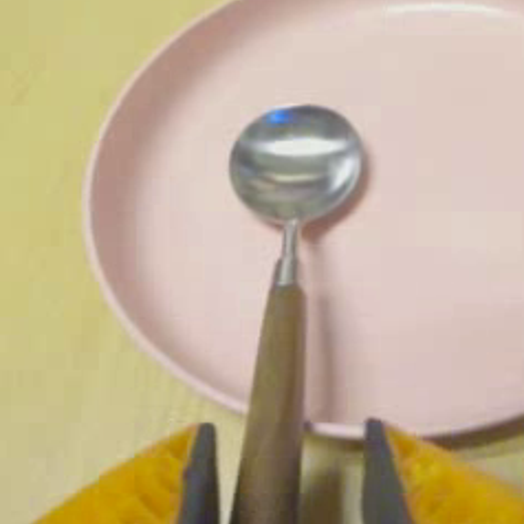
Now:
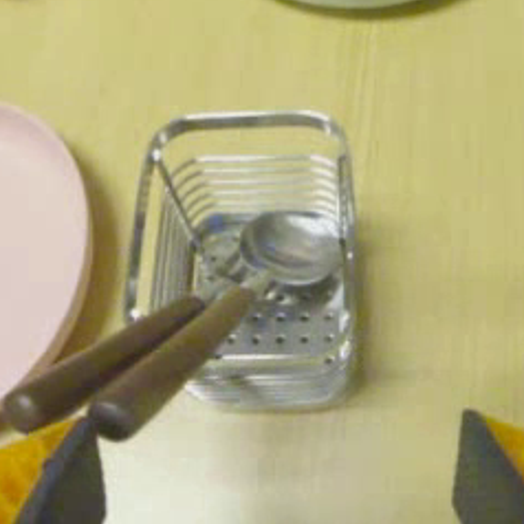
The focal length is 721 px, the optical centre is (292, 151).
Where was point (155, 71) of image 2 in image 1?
out of view
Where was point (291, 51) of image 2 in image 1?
out of view
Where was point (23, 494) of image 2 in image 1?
on the gripper
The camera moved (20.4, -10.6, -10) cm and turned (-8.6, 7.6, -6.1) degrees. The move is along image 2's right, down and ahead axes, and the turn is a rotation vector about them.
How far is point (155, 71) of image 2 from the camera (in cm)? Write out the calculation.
Same point in image 1: out of view, so can't triangulate
Estimated depth ≈ 43.5 cm
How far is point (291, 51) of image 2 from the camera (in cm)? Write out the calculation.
Same point in image 1: out of view, so can't triangulate
Estimated depth ≈ 43.4 cm
